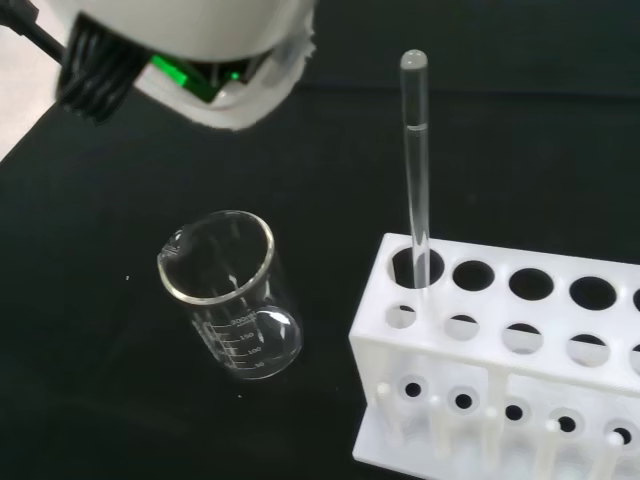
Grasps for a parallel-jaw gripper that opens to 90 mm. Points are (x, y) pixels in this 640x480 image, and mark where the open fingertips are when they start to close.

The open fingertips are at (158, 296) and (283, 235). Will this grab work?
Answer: Yes

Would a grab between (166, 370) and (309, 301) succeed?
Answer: No

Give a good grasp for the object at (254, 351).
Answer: [[164, 319], [297, 251]]

